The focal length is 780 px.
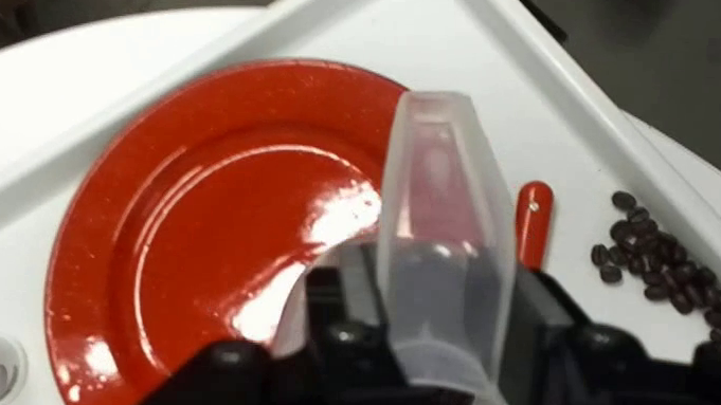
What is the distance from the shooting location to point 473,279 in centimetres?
16.1

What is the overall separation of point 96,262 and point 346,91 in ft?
0.589

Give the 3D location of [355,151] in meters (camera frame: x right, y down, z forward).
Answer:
(-0.004, -0.030, 0.456)

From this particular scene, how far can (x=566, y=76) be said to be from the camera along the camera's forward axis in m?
0.439

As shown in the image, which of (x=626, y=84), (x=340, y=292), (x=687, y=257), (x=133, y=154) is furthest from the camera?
(x=626, y=84)

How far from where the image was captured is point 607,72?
4.431 feet

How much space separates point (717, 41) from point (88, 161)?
1.156m

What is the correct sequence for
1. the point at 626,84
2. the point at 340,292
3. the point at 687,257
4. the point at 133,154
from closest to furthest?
1. the point at 340,292
2. the point at 687,257
3. the point at 133,154
4. the point at 626,84

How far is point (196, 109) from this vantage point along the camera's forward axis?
1.544ft

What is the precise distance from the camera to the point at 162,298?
441 mm

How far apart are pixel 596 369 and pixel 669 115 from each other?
4.177 ft

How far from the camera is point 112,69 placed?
527 millimetres

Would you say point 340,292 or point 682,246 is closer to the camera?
point 340,292

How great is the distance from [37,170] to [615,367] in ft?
1.390

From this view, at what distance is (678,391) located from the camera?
0.396 feet

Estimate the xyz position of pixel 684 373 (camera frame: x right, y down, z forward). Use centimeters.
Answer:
(4.9, 2.7, 12.6)

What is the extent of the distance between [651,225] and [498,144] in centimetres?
9.2

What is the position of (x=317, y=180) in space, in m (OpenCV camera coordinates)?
(-0.026, -0.013, 0.456)

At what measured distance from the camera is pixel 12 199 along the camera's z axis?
1.546ft

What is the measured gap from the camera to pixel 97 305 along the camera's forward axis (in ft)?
1.431

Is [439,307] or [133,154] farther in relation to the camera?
[133,154]

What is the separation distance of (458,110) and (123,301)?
0.298 m

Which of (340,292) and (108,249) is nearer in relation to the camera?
(340,292)
